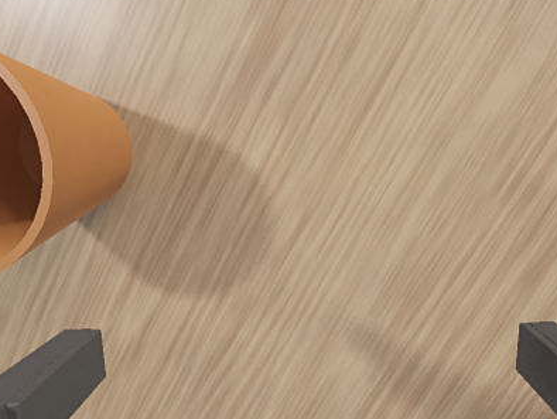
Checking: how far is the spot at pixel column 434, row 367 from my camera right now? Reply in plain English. 0.22 m from the camera.
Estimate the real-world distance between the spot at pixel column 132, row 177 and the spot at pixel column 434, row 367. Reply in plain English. Close to 0.19 m.
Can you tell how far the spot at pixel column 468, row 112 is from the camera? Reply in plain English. 0.19 m, roughly.
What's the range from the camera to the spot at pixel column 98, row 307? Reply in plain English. 0.23 m, roughly.
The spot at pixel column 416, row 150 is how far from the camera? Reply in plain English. 0.20 m, roughly.
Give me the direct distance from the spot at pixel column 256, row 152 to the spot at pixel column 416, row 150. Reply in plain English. About 0.08 m.
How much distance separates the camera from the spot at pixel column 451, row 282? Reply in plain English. It's 0.21 m away.
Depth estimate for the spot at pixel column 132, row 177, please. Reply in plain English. Depth: 0.21 m.
